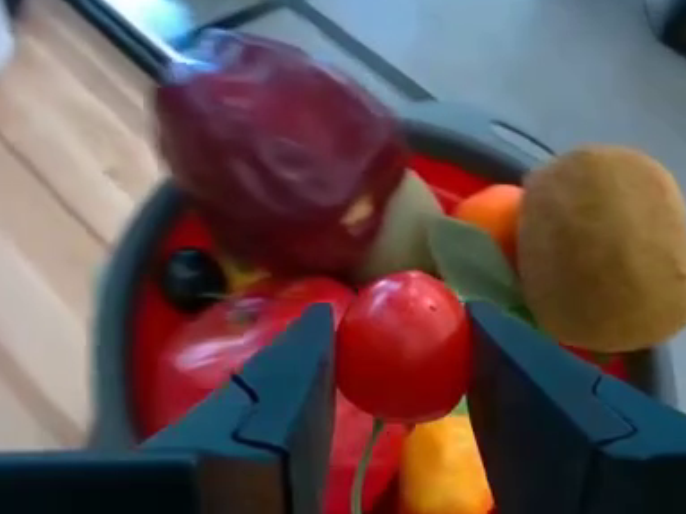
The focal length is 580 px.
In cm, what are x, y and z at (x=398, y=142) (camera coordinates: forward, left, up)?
(17.6, -1.7, 3.5)

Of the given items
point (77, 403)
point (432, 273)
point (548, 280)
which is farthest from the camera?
point (77, 403)

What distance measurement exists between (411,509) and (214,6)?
2039 mm

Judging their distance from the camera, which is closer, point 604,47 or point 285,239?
point 285,239

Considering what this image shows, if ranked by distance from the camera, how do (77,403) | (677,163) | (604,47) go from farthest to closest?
(604,47) → (677,163) → (77,403)

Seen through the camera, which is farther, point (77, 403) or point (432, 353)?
point (77, 403)

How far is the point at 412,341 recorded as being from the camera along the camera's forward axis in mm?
91

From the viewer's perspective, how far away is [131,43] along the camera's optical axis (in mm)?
549

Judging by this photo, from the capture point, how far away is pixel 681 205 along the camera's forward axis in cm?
18.8

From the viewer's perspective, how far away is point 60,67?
530 millimetres

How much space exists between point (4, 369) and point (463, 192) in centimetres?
31.3

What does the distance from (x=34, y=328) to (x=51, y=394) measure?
0.163 feet

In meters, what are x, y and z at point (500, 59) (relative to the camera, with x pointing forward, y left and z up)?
(2.048, -0.564, 0.704)

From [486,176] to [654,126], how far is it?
2.050m

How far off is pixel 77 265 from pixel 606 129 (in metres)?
1.902

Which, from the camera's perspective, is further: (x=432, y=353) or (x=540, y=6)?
(x=540, y=6)

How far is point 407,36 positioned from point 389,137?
2015mm

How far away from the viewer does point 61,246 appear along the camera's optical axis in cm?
43.4

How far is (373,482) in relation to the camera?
168 millimetres

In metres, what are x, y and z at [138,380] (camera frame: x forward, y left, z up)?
(0.179, 0.062, -0.037)

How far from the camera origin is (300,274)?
0.180m

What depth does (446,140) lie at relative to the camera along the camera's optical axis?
258 mm

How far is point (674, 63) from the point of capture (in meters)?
2.213
